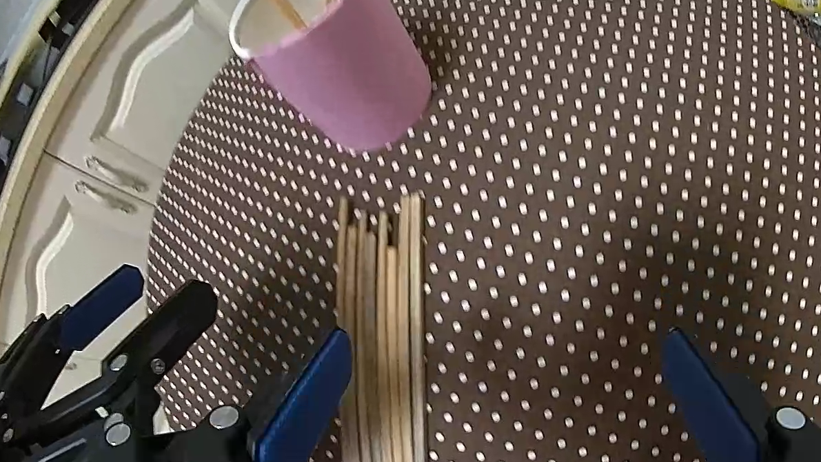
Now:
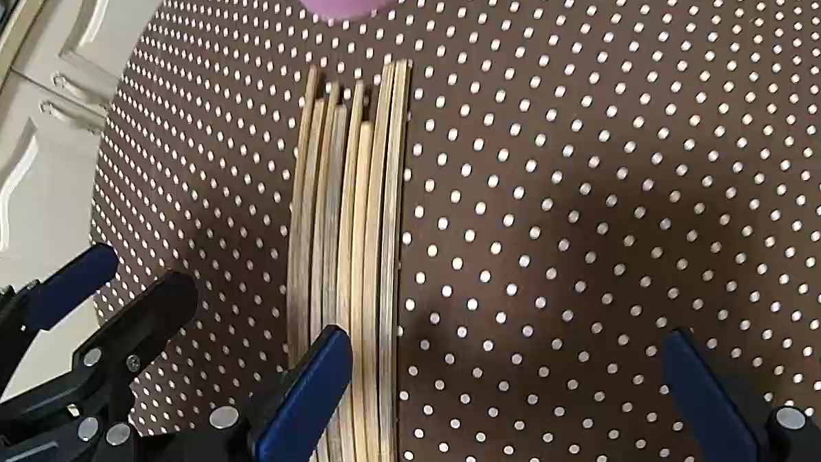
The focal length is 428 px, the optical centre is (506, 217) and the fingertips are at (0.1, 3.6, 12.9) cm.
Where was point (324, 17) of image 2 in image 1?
[346, 148]
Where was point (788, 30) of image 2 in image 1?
[763, 104]
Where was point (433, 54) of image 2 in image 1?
[442, 185]
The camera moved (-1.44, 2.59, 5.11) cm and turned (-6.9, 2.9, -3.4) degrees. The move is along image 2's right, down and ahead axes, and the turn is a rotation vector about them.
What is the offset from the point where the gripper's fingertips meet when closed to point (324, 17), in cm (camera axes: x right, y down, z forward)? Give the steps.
Same point in image 1: (346, 148)
Lens distortion: too large to triangulate
Depth ≈ 19.6 cm
Right of the camera ≈ -9.7 cm
Down from the camera ≈ -10.7 cm
From the fingertips = (right, down, depth) - fingertips = (-9.7, -10.7, 19.6) - (0.1, 3.6, 12.9) = (-9.8, -14.3, 6.7) cm
Between the fingers? no
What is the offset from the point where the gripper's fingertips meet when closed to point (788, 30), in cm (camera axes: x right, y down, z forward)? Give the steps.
Same point in image 1: (763, 104)
Lens distortion: too large to triangulate
Depth ≈ 16.9 cm
Right of the camera ≈ 14.6 cm
Down from the camera ≈ -9.6 cm
From the fingertips = (right, down, depth) - fingertips = (14.6, -9.6, 16.9) - (0.1, 3.6, 12.9) = (14.5, -13.2, 4.0) cm
Between the fingers? no
